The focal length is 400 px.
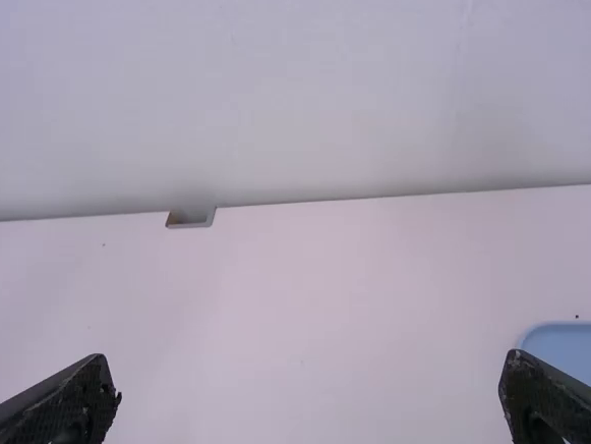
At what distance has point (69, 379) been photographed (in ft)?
0.262

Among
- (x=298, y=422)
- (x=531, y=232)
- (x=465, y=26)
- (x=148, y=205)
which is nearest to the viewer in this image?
(x=298, y=422)

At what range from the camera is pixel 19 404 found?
69mm

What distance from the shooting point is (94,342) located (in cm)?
42.3

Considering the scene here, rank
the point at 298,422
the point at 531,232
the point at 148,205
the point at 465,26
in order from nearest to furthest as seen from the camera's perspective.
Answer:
the point at 298,422
the point at 465,26
the point at 531,232
the point at 148,205

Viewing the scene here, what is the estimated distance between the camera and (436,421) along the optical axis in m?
0.316

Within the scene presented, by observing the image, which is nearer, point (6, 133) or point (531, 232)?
point (531, 232)

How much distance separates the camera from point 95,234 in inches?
20.98

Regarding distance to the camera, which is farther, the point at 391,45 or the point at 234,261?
the point at 234,261

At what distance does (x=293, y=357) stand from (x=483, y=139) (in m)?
0.317

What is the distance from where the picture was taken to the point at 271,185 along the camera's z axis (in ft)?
1.718

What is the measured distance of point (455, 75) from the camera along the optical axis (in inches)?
15.64

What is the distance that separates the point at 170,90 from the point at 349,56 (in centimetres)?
19.4

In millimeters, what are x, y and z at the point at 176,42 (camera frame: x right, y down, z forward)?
(-117, -177, 397)

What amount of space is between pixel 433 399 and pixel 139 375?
0.275 metres

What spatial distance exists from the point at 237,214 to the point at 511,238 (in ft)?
1.046

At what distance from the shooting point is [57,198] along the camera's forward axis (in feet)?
1.885

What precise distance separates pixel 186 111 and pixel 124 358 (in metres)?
0.273

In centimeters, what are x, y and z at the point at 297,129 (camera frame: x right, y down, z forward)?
(0.3, -10.5, 45.9)

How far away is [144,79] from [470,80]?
0.339 m

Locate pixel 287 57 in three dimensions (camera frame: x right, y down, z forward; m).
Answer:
(-0.008, -0.163, 0.399)

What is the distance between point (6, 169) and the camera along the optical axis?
543mm

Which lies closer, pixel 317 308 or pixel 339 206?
pixel 317 308
